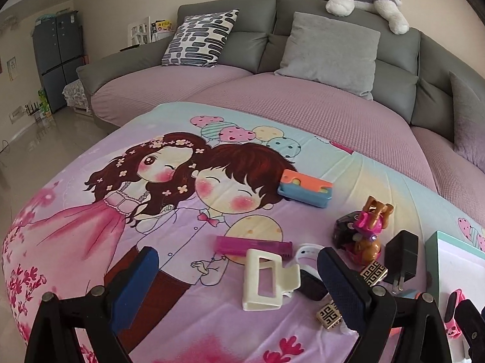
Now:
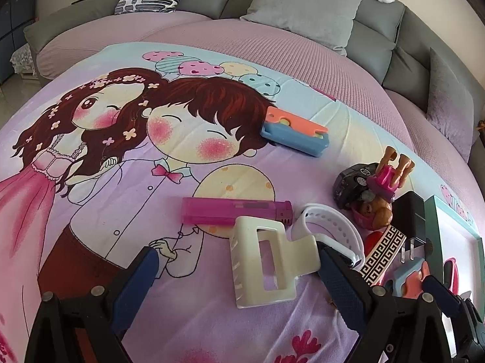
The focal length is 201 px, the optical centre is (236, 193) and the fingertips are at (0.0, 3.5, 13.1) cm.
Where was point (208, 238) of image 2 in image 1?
[231, 263]
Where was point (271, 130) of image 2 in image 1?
[284, 189]
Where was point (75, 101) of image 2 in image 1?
[138, 156]
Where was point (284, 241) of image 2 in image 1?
[279, 267]
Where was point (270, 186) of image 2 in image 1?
[280, 231]
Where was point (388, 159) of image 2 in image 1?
[369, 206]
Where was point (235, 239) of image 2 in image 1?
[245, 263]
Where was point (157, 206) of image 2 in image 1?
[199, 241]
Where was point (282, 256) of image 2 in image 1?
[276, 277]
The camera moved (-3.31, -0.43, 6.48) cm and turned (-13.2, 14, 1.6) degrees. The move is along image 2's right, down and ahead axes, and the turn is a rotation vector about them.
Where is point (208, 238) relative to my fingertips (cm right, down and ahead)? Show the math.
In image 1: (231, 263)
Lens distortion: small
Without the rotation = (231, 263) rotated by (13.2, -14, -1.6) degrees = (183, 216)
Disparity in x = 183 - 208 = -25 px
Pixels from centre = 183 - 236 = -53 px
Depth = (focal length × move right - pixels from centre × move ahead) / disparity = (201 × (-3.31) - (-53) × 6.48) / (-25) = (-665.31 - (-343.44)) / (-25) = -321.87 / (-25) = 12.9 cm
Right of the camera = (x - centre x) × depth / focal length = (208 - 236) × 12.9 / 201 = -1.8 cm
Down from the camera = (y - centre y) × depth / focal length = (238 - 193) × 12.9 / 201 = 2.9 cm
Offset = (right, down, depth) - fingertips = (-1.8, 2.9, 12.9) - (0.0, 3.5, 13.1) = (-1.8, -0.6, -0.2) cm
Between the fingers? yes
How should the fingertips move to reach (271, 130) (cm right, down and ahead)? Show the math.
In image 1: (284, 189)
Lens distortion: small
Without the rotation = (284, 189) rotated by (13.2, -14, -1.6) degrees = (234, 141)
Disparity in x = 234 - 271 = -37 px
Pixels from centre = 234 - 236 = -2 px
Depth = (focal length × move right - pixels from centre × move ahead) / disparity = (201 × (-3.31) - (-2) × 6.48) / (-37) = (-665.31 - (-12.96)) / (-37) = -652.35 / (-37) = 17.6 cm
Right of the camera ≈ 3.2 cm
Down from the camera ≈ -5.8 cm
Offset = (right, down, depth) - fingertips = (3.2, -5.8, 17.6) - (0.0, 3.5, 13.1) = (3.2, -9.3, 4.5) cm
Between the fingers? no
